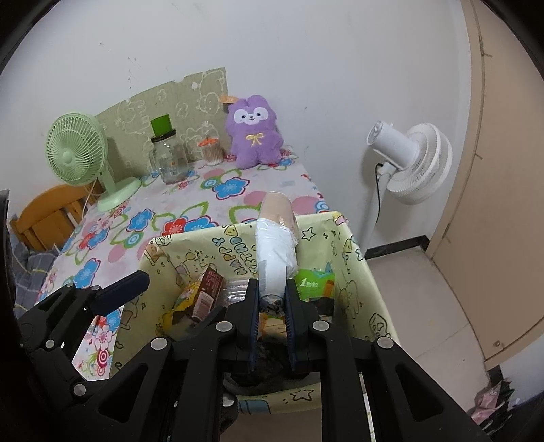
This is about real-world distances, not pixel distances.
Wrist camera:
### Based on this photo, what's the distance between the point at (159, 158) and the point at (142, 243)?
25.1 cm

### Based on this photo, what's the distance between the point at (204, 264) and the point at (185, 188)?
34.4 cm

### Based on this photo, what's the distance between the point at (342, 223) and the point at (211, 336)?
14.9 cm

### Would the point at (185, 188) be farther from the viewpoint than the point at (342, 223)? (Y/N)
Y

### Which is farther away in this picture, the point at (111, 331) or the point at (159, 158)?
the point at (159, 158)

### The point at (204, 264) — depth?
21.2 cm

